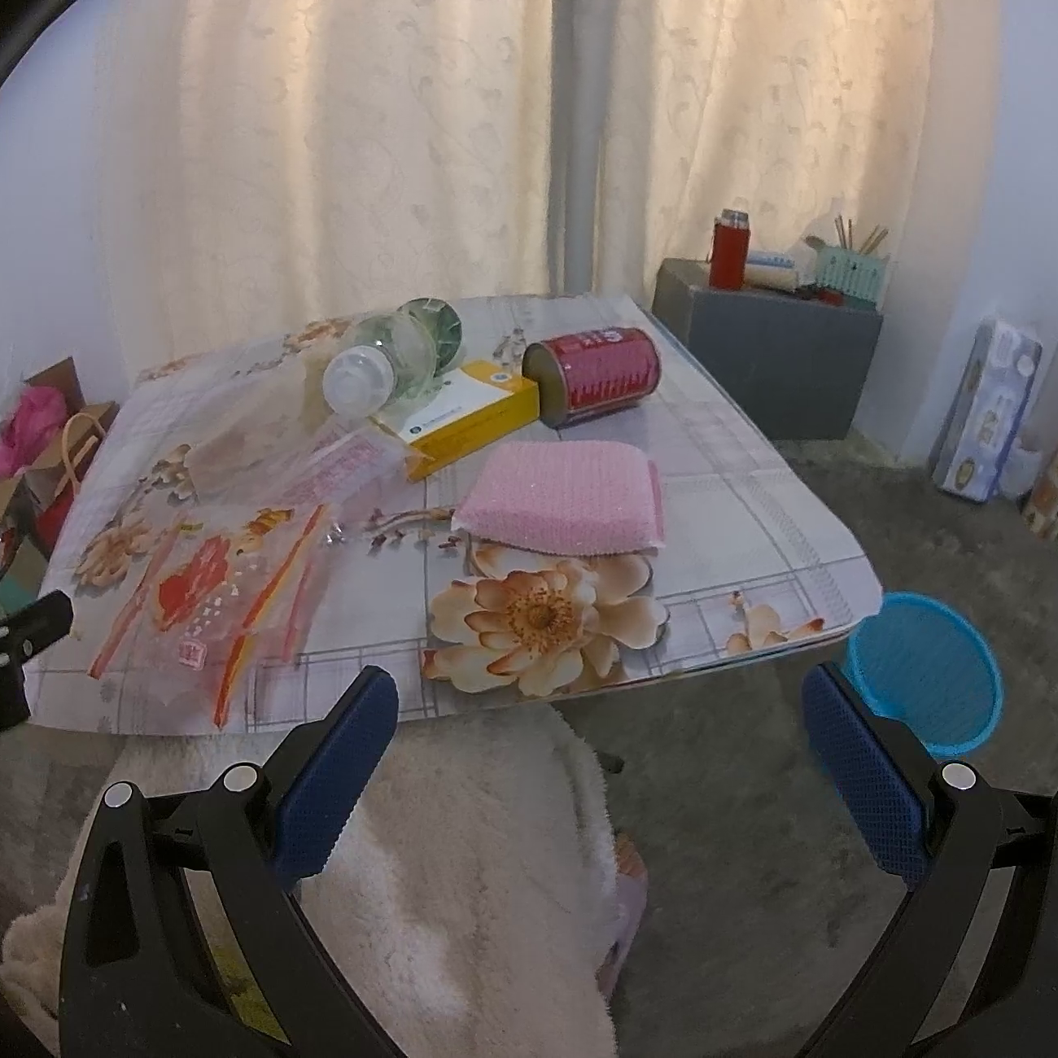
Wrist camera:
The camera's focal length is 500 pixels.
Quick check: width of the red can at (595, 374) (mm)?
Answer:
65 millimetres
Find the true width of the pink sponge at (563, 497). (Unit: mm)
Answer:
116 millimetres
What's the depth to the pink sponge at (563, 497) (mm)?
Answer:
282 millimetres
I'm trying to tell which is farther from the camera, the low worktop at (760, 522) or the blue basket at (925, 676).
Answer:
the blue basket
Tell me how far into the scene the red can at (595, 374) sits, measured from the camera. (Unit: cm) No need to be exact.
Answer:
33 centimetres
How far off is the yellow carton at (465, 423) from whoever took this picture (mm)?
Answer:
318 millimetres
